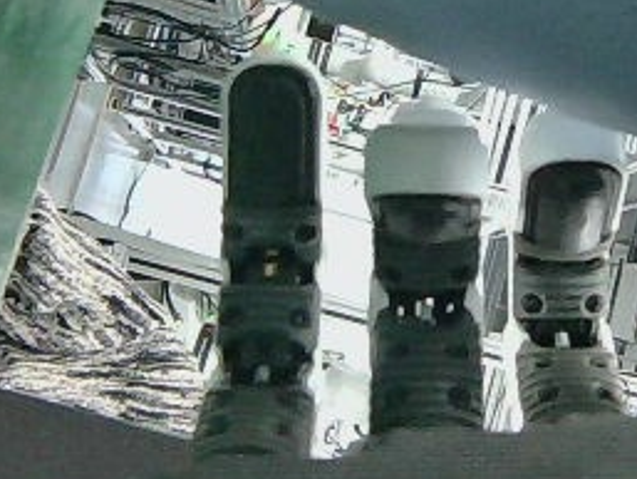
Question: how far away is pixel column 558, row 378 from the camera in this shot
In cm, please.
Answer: 22.1

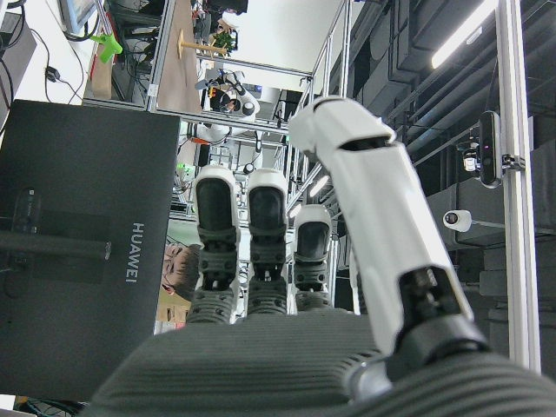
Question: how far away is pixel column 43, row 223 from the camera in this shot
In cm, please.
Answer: 72.3

